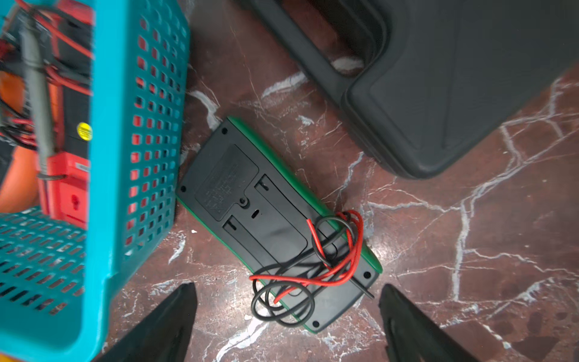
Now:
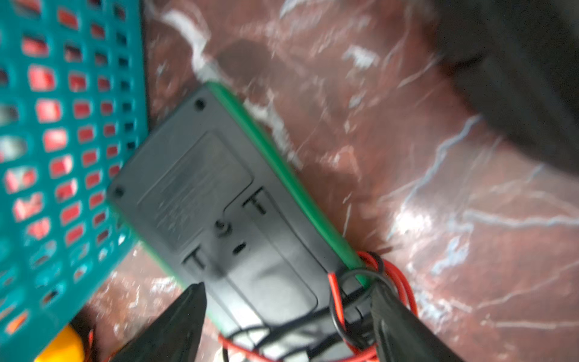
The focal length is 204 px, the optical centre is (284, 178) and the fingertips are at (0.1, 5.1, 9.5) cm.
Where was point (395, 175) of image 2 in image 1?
[328, 183]
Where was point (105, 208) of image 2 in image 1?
[154, 205]
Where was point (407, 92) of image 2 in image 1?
[329, 139]
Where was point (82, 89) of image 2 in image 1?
[150, 128]
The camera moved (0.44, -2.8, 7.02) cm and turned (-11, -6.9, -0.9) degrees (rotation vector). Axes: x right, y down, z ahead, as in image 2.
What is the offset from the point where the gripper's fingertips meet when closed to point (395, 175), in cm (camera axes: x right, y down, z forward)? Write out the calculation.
Same point in image 1: (328, 183)
Lens distortion: small
With the camera's turn undone = (328, 183) rotated by (11, 6.9, 0.9) degrees = (356, 144)
Shift in x = 356 - 395 = -39 px
Pixels from centre = 356 - 284 = 72 px
Depth = (focal length * move right - pixels from centre * move ahead) / shift = (204 * 0.44 - 72 * 7.02) / (-39) = (89.76 - 505.44) / (-39) = -415.68 / (-39) = 10.7 cm
Right of the camera = (x - centre x) * depth / focal length = (395 - 284) * 10.7 / 204 = 5.8 cm
Down from the camera = (y - centre y) * depth / focal length = (175 - 178) * 10.7 / 204 = -0.2 cm
From the fingertips = (right, down, depth) - fingertips = (5.8, -0.2, 10.7) - (0.1, 5.1, 9.5) = (5.7, -5.3, 1.2) cm
Would the fingertips close on that exact spot? no
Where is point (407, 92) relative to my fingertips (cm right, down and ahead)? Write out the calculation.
Same point in image 1: (329, 139)
Lens distortion: small
With the camera's turn undone = (329, 139) rotated by (11, 6.9, 0.9) degrees = (360, 95)
Shift in x = 360 - 407 = -47 px
Pixels from centre = 360 - 284 = 76 px
Depth = (focal length * move right - pixels from centre * move ahead) / shift = (204 * 0.44 - 76 * 7.02) / (-47) = (89.76 - 533.52) / (-47) = -443.76 / (-47) = 9.4 cm
Right of the camera ≈ 5.7 cm
Down from the camera ≈ -3.7 cm
From the fingertips = (right, down, depth) - fingertips = (5.7, -3.7, 9.4) - (0.1, 5.1, 9.5) = (5.6, -8.8, -0.1) cm
Would the fingertips close on that exact spot? no
